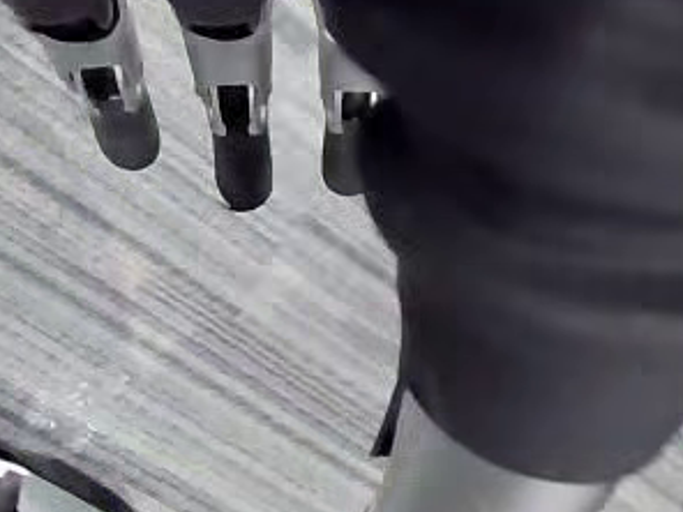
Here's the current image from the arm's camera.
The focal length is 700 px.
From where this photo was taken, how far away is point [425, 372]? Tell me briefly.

0.08 meters, roughly.

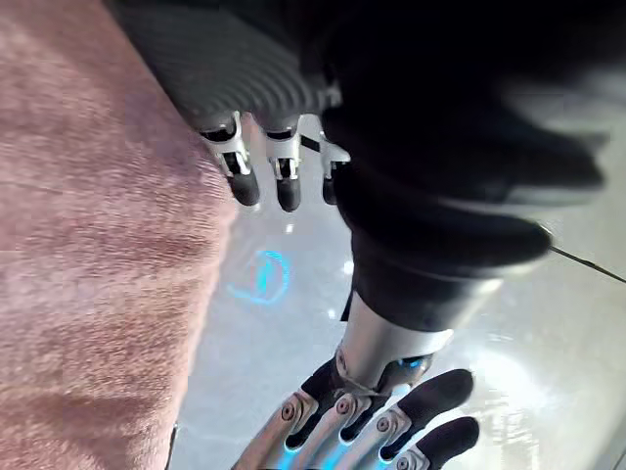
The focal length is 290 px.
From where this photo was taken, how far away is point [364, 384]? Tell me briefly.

0.11 meters, roughly.

